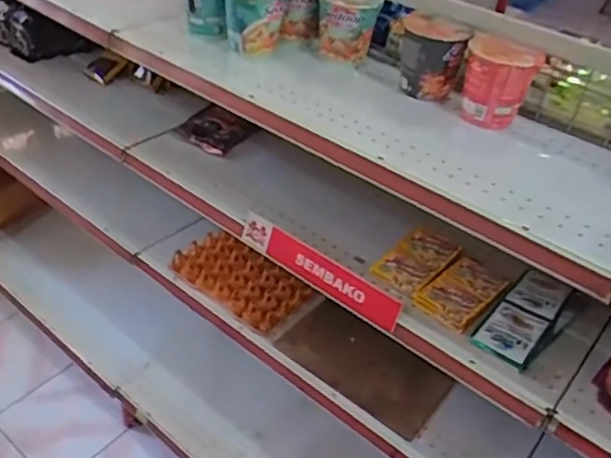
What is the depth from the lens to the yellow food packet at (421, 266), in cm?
102.5
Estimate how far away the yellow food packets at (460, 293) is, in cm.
98.2
